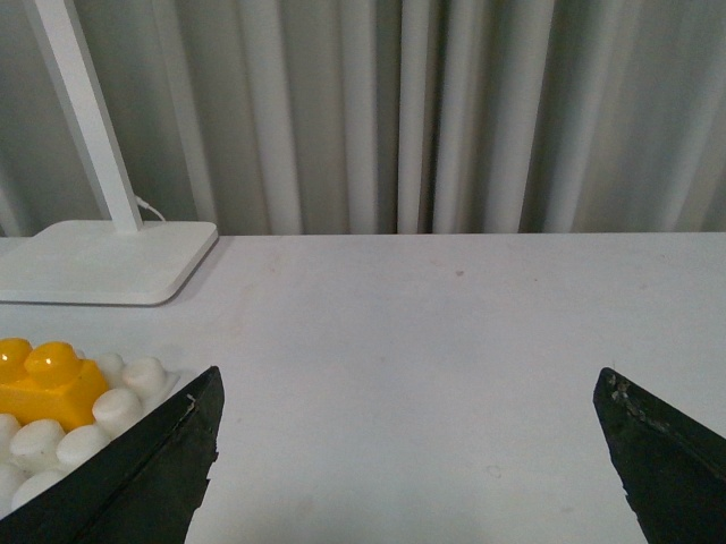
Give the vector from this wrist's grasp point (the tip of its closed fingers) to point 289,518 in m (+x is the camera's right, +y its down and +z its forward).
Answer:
(-0.050, 0.115, 0.154)

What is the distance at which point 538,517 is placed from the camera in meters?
0.25

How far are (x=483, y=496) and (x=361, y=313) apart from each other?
0.20 meters

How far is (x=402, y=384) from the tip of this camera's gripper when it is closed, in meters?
0.25

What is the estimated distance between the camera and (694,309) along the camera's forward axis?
16.58 inches

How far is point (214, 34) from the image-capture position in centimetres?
49.1

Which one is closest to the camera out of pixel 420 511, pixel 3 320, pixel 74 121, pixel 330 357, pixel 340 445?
pixel 420 511

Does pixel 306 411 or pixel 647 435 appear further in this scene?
pixel 306 411

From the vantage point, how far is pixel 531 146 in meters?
0.51

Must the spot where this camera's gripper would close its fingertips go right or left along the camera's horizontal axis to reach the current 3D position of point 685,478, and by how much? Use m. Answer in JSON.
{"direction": "right", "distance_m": 0.046}

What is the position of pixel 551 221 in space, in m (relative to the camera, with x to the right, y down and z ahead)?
(0.239, -0.071, 0.571)

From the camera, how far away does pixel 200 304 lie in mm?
434

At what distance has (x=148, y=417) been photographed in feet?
0.26

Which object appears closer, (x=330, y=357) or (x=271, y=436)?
(x=271, y=436)

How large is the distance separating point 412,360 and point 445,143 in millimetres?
277

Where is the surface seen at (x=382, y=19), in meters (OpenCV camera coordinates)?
(0.020, -0.272, 0.472)

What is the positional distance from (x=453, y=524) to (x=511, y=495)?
41 millimetres

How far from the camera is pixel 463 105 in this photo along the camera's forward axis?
1.621ft

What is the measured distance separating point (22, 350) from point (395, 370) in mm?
251

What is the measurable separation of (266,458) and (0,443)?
0.15 m

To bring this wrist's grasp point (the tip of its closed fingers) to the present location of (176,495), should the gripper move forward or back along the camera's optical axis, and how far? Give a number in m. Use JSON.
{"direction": "back", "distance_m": 0.021}

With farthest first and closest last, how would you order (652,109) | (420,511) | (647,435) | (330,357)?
(652,109) > (330,357) > (420,511) > (647,435)

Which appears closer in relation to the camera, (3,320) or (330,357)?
(330,357)

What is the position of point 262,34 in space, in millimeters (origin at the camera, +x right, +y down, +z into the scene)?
(-107, -259, 478)

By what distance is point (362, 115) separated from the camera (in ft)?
1.69

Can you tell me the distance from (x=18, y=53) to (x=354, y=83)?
0.37m

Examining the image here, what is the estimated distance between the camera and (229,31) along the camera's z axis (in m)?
0.49
